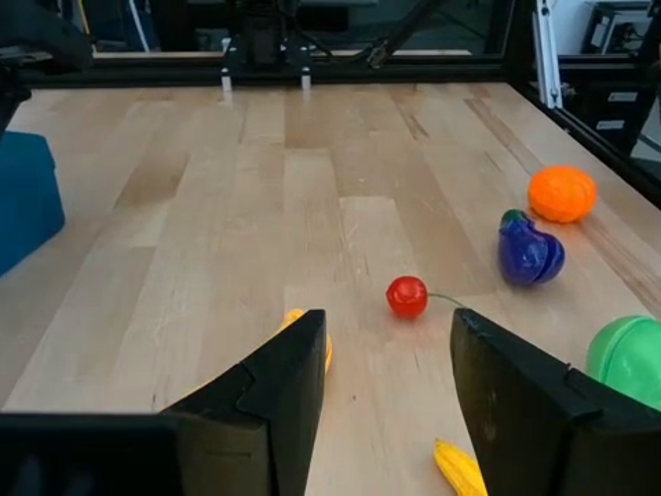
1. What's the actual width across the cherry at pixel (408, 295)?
about 1.0 inches
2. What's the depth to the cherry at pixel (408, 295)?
about 10.4 inches
